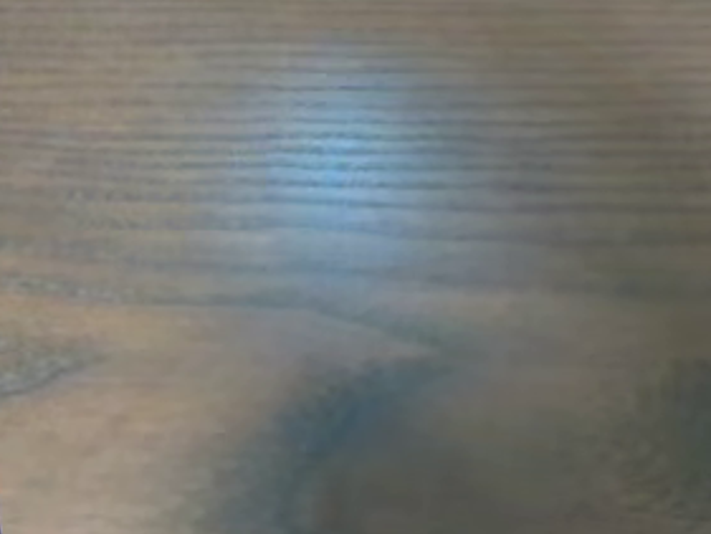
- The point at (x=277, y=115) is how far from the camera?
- 21.9 cm
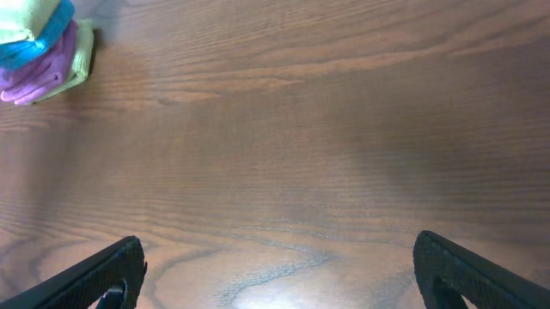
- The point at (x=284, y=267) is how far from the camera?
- 24.8 cm
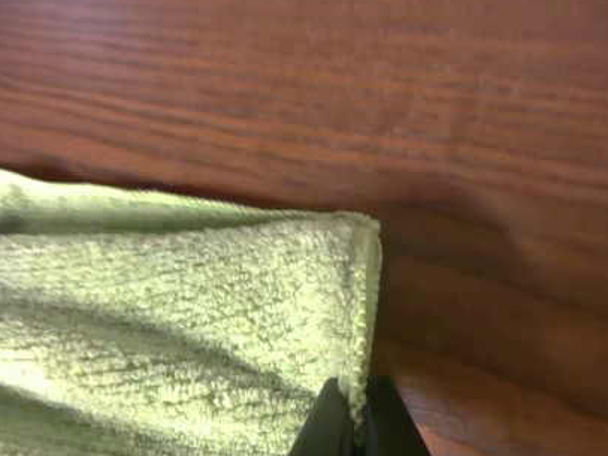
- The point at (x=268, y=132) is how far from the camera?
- 17.1 cm
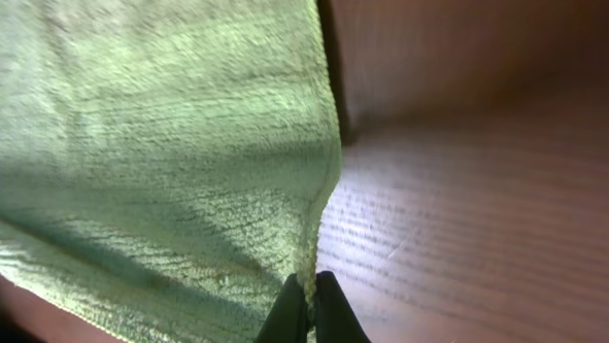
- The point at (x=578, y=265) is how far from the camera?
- 12.3 cm
